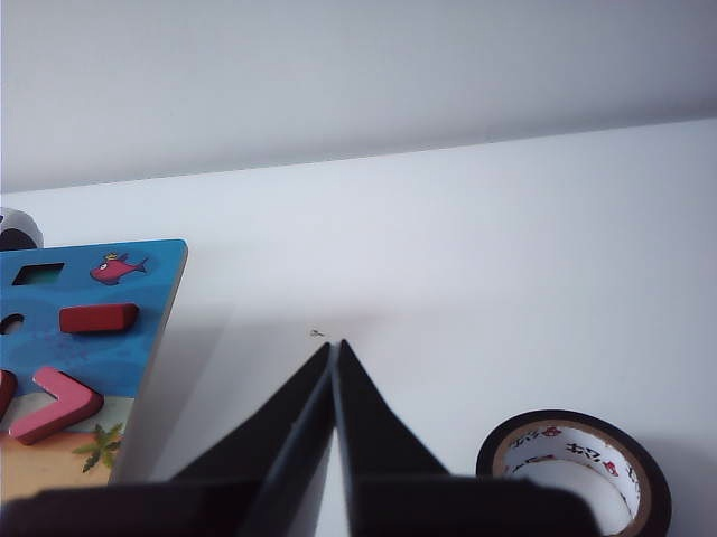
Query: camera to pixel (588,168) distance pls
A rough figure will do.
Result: 48 cm
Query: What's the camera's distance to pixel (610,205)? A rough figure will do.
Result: 41 cm
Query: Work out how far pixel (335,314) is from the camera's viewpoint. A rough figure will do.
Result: 32 cm
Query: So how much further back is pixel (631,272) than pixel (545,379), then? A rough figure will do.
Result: 7 cm
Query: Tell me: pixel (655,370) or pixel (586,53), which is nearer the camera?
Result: pixel (655,370)
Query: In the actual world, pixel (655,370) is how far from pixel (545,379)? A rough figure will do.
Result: 6 cm
